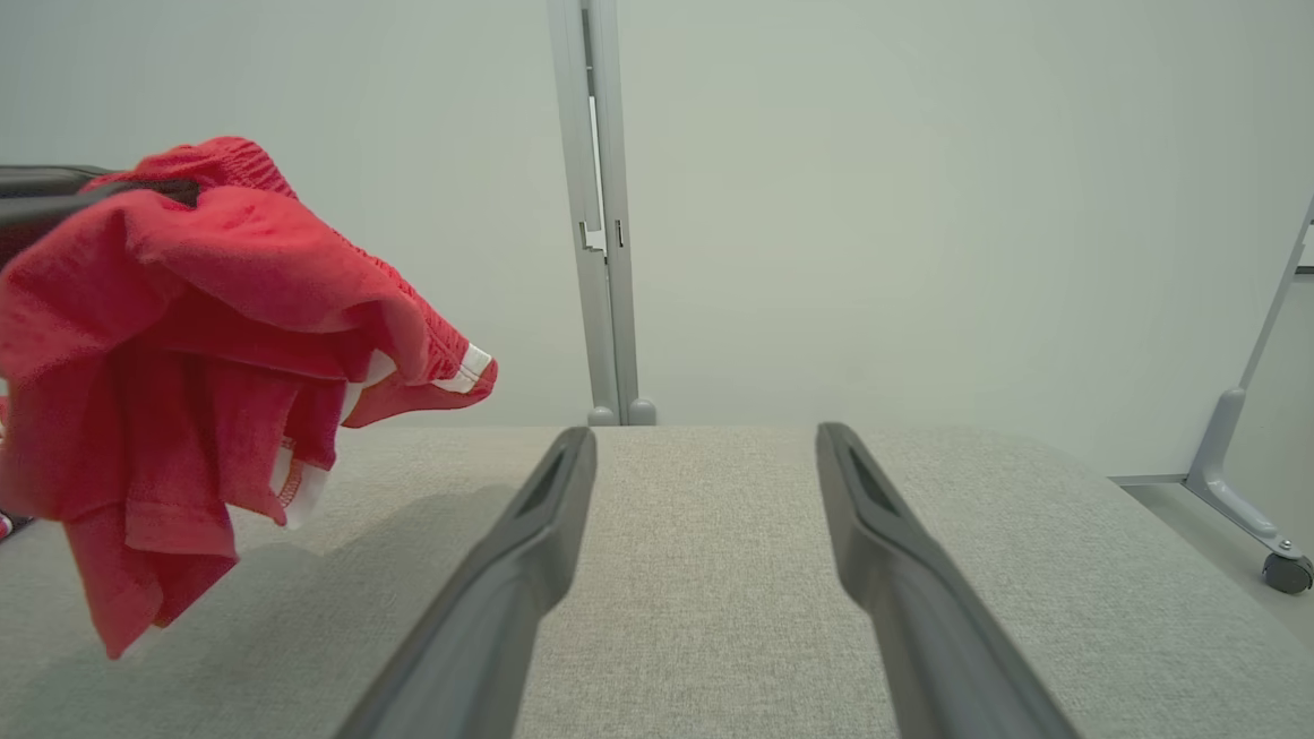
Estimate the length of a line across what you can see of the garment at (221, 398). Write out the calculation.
True size: about 12.8 cm
Opposite edges: (87, 209), (303, 512)
Size in the image = sqrt((303 - 87)^2 + (512 - 209)^2) = 372 px
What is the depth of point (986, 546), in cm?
32.8
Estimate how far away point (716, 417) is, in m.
0.815
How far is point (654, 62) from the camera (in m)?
0.632
